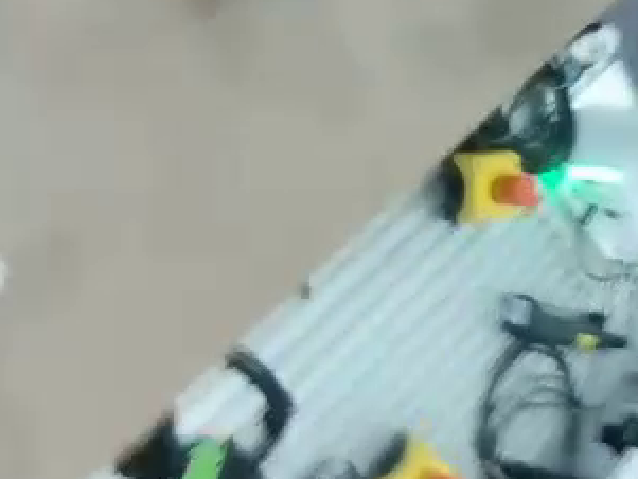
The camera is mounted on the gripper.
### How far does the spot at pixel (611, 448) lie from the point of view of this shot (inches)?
41.4 inches

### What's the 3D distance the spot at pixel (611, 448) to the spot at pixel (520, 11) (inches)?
26.5 inches

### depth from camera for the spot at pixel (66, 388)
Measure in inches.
20.4 inches

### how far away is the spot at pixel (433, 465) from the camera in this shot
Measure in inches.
32.3 inches

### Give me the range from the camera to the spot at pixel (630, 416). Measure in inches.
40.0 inches

